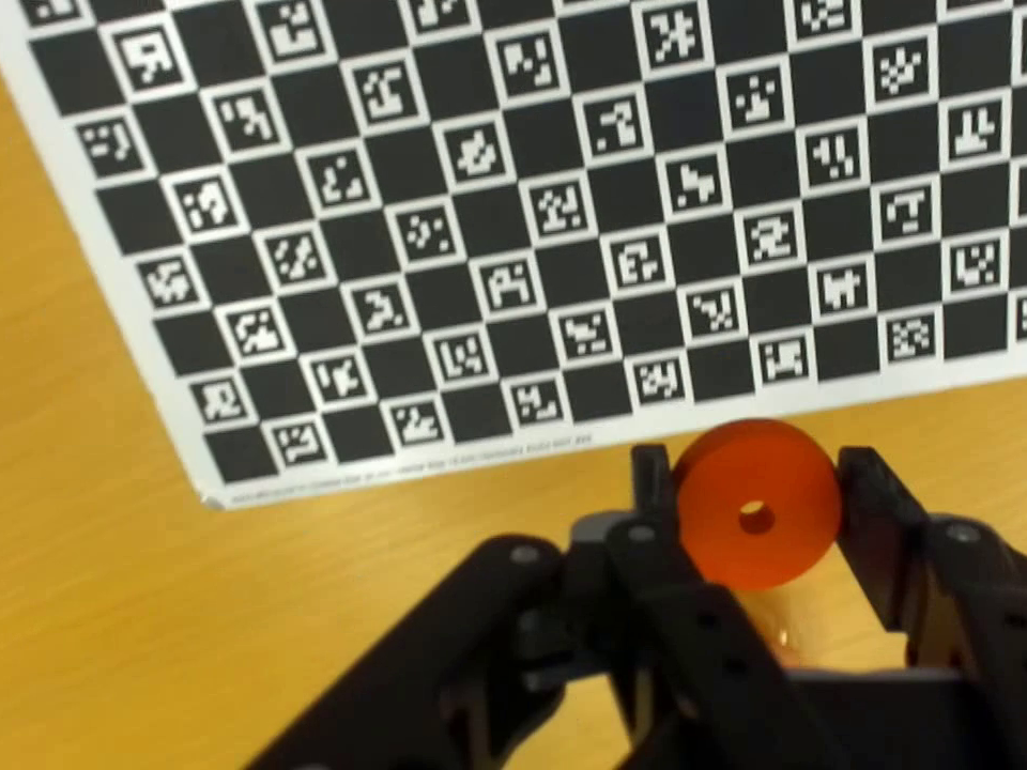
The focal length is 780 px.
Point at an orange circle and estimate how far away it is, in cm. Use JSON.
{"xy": [751, 475], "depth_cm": 15.9}
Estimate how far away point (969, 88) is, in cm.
21.8
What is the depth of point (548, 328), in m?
0.24
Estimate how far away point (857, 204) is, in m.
0.23
